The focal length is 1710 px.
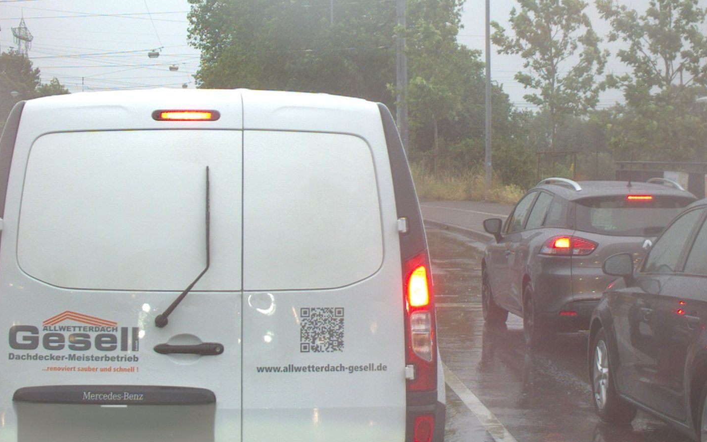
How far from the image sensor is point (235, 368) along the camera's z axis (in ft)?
18.9

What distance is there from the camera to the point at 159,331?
5752 mm

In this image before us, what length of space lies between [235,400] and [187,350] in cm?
24

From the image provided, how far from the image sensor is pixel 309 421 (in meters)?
5.78

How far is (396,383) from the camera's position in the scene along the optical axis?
19.2ft

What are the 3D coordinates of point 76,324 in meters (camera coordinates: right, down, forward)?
(-0.94, 0.35, 5.76)

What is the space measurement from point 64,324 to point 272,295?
0.71m

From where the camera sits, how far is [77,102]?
575 centimetres

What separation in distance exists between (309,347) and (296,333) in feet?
0.23

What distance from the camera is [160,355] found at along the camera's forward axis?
576 cm

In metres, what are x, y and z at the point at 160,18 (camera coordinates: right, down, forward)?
(-0.65, -0.68, 5.75)

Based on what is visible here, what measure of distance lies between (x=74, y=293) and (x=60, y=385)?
0.31 meters

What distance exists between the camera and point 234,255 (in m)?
5.76

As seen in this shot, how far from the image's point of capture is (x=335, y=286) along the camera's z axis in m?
5.80

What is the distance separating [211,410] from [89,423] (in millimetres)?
424

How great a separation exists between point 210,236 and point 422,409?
0.93m

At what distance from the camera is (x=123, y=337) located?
18.9 feet

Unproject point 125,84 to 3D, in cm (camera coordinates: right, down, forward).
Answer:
(-78, -46, 577)
